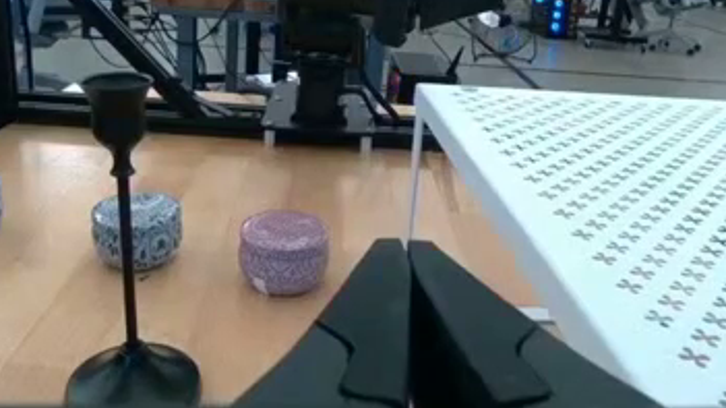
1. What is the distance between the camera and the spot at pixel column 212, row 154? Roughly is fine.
about 0.69 meters
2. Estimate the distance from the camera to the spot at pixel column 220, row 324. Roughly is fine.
about 0.42 meters
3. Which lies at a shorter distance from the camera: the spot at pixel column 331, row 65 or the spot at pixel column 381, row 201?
the spot at pixel column 381, row 201
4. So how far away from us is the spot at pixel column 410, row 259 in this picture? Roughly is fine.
about 0.10 meters
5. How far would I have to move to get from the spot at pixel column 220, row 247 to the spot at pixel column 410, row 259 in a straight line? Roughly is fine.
about 0.43 meters
